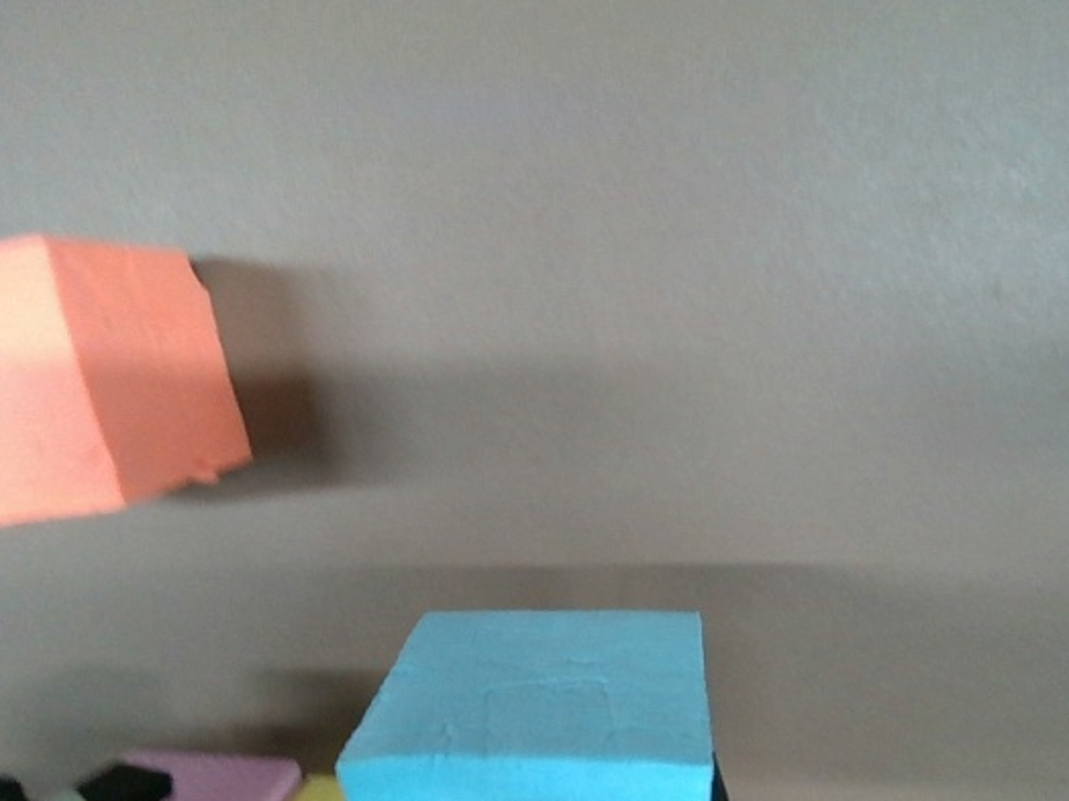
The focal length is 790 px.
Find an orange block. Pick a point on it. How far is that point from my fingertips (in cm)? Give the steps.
Where the fingertips would meet: pixel (546, 779), depth ≈ 16.4 cm
Orange block: pixel (88, 398), depth ≈ 17.6 cm
Ahead = object depth - fingertip depth = 17.6 - 16.4 = 1.2 cm
Right of the fingertips ≈ -10.4 cm
Down from the fingertips ≈ -8.1 cm
Total distance = √(ahead² + right² + down²) = √(1.2² + (-10.4)² + (-8.1)²) = 13.2 cm
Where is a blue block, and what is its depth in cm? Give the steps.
Position in the image: (527, 759)
Edges: (345, 794), (708, 794)
Size in pixels = 708 - 345 = 363 px
Physical size ≈ 5.5 cm
Depth = focal length × physical size / size in pixels = 790 × 5.5 / 363 = 12.0 cm
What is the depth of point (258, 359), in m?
0.230
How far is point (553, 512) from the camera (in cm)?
23.1
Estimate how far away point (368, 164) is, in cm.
21.4
